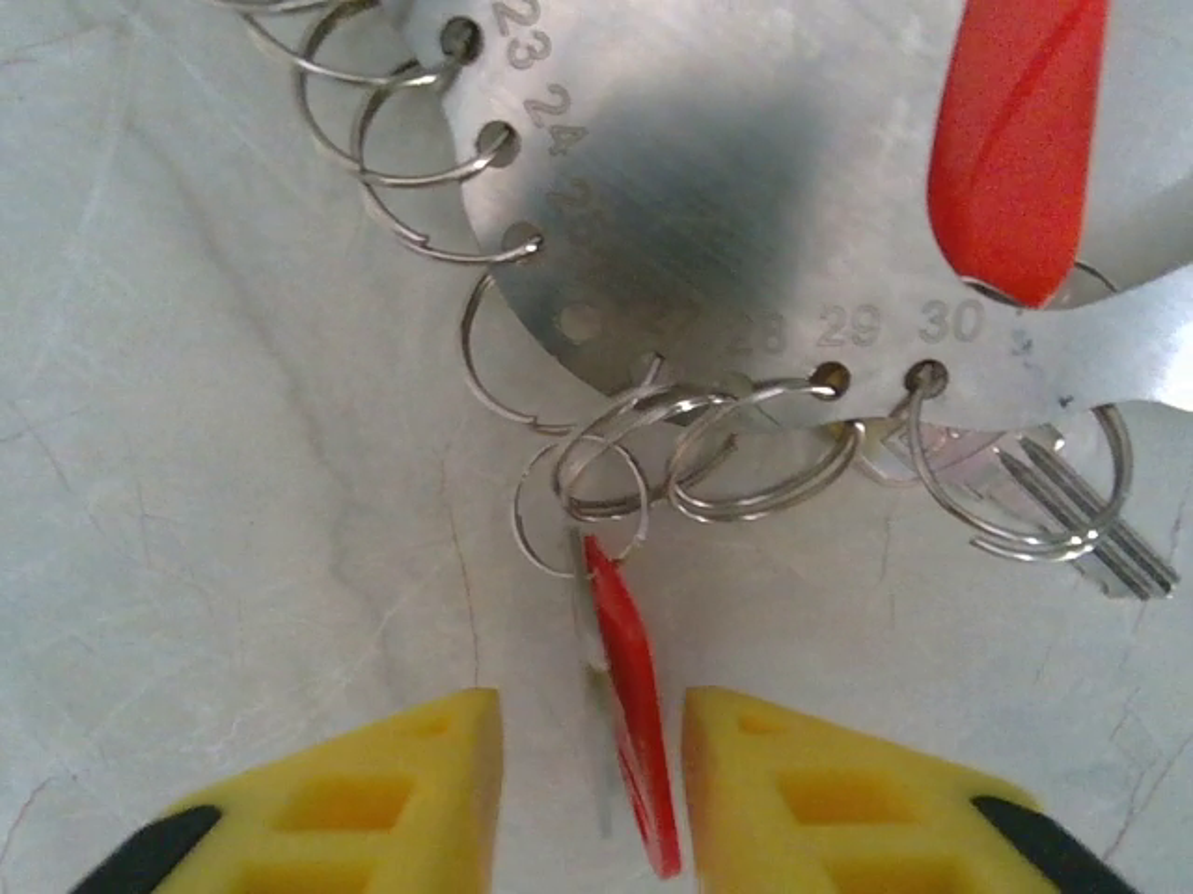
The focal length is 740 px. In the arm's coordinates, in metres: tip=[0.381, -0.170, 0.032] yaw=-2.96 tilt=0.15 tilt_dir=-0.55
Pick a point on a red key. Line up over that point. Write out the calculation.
Red key: pixel (632, 708)
Spot straight below the gripper: (600, 672)
Gap right in the picture ~ 0.005 m
Gap up in the picture ~ -0.005 m
Picture right, in the arm's axes = (cos(yaw), sin(yaw)) = (cos(-2.96), sin(-2.96)) = (-0.984, -0.181)
Picture up, in the arm's axes = (-sin(yaw), cos(yaw)) = (0.181, -0.984)
Move = gap right * picture right + gap up * picture up = 0.005 * (-0.984, -0.181) + (-0.005) * (0.181, -0.984) = (-0.006, 0.004) m
Target = tip + move = (0.381, -0.170) + (-0.006, 0.004) = (0.375, -0.166) m
Length of the move = sqrt((-0.006)**2 + 0.004**2) = 0.007 m
Lined up to begin with (within 0.02 m)? 0.007 < 0.02, so yes
